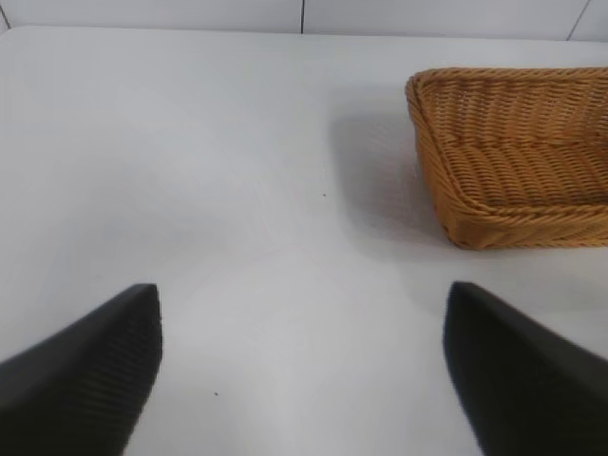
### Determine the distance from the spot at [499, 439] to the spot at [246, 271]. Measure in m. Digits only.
0.342

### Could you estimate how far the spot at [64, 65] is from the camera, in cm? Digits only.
59.9

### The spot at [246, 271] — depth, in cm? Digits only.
42.6

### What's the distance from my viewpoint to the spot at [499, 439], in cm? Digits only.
9.7

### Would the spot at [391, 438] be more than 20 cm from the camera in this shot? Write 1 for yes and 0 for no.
1

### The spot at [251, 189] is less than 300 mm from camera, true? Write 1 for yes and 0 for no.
0

